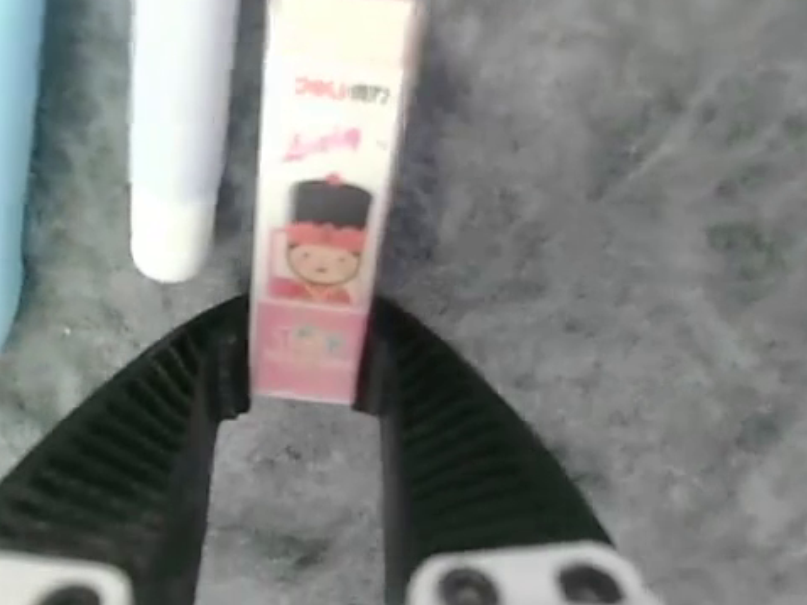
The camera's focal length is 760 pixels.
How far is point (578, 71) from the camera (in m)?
0.10
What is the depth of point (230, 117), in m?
0.10
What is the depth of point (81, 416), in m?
0.10
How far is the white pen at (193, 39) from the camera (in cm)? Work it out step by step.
Actual size ≈ 1.2 cm
Endpoints: (133, 36), (235, 42)
Apparent size = sqrt((235 - 133)^2 + (42 - 36)^2) = 102 px
Depth = focal length * actual size / apparent size = 760 * 1.2 / 102 = 8.9 cm
